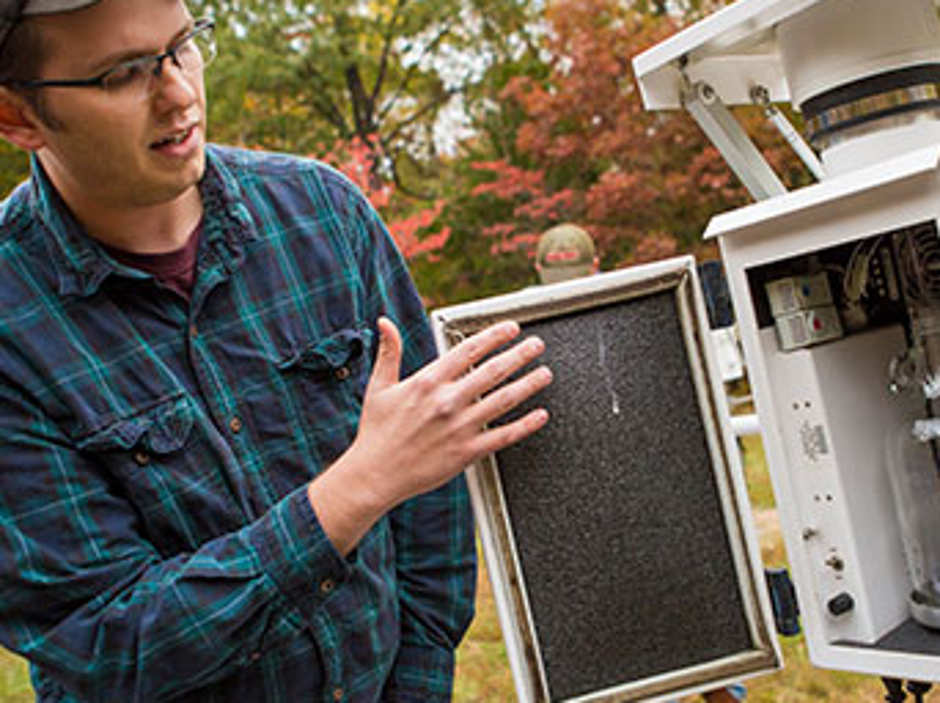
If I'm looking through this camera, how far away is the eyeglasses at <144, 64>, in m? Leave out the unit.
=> 1.065
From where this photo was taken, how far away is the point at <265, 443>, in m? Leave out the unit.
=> 1.169
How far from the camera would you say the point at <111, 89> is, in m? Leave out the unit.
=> 1.058
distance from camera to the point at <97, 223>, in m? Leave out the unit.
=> 1.151
